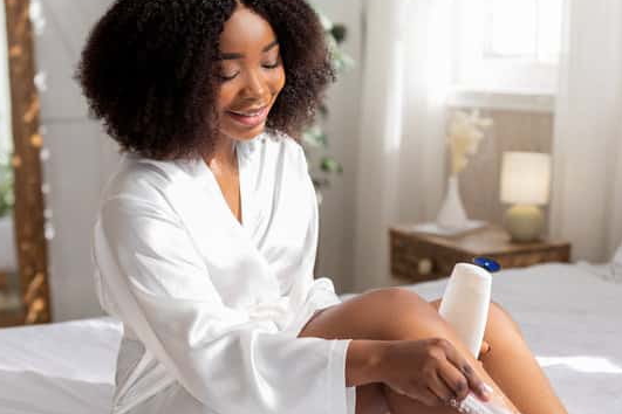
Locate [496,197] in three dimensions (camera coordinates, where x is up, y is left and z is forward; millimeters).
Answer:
(35, -652, 3796)

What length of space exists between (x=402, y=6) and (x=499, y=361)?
2636 millimetres

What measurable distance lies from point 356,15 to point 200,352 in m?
3.21

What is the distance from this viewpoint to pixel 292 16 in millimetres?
1599

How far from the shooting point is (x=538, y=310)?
246 cm

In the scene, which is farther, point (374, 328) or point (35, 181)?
point (35, 181)

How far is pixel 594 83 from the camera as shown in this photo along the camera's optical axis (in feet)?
10.2

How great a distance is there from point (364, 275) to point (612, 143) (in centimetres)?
139

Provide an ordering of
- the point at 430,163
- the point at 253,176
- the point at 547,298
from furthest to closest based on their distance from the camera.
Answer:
the point at 430,163, the point at 547,298, the point at 253,176

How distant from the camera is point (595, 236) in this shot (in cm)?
317

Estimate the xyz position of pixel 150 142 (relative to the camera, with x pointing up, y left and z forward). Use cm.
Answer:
(9, 23, 152)

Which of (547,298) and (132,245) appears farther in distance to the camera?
(547,298)

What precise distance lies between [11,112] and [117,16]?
2.54 metres

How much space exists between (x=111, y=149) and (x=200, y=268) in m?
2.76

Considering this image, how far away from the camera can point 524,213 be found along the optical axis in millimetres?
3219

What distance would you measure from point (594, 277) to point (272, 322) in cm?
138

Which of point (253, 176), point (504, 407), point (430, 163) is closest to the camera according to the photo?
point (504, 407)

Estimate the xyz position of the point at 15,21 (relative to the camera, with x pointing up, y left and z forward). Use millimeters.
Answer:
(674, 1072, 3877)

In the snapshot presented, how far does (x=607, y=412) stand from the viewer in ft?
5.91

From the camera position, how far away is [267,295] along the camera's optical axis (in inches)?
63.6

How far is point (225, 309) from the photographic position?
1.44 meters

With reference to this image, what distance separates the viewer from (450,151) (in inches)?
155

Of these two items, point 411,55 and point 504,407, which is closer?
point 504,407
